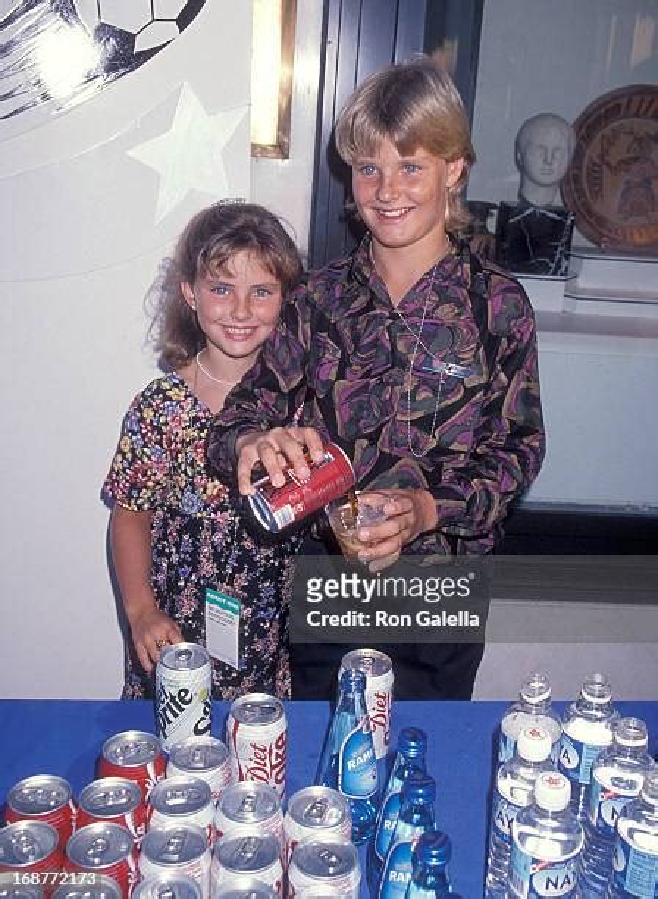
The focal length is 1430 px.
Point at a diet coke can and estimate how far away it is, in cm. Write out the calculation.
Location: (375, 692)
Edge pixels: (366, 650), (385, 755)
Size in pixels = sqrt((385 - 366)**2 + (755 - 650)**2) = 107 px
Real size ~ 12.0 cm
Distance = focal length * real size / size in pixels = 1430 * 12.0 / 107 = 160.4 cm
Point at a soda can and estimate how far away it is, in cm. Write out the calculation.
Location: (182, 694)
Edge pixels: (178, 742), (187, 644)
Size in pixels = sqrt((187 - 178)**2 + (742 - 644)**2) = 98 px
Real size ~ 10.6 cm
Distance = focal length * real size / size in pixels = 1430 * 10.6 / 98 = 154.7 cm
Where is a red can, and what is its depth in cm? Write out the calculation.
Location: (303, 492)
Edge pixels: (254, 516), (351, 464)
Size in pixels = sqrt((351 - 254)**2 + (516 - 464)**2) = 110 px
Real size ~ 12.3 cm
Distance = focal length * real size / size in pixels = 1430 * 12.3 / 110 = 159.9 cm
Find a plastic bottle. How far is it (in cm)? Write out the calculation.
Location: (351, 755)
Edge pixels: (345, 672), (359, 843)
Size in pixels = sqrt((359 - 345)**2 + (843 - 672)**2) = 172 px
Real size ~ 18.0 cm
Distance = focal length * real size / size in pixels = 1430 * 18.0 / 172 = 149.7 cm
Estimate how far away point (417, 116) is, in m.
1.782
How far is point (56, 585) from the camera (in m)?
2.433
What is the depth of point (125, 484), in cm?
198.3
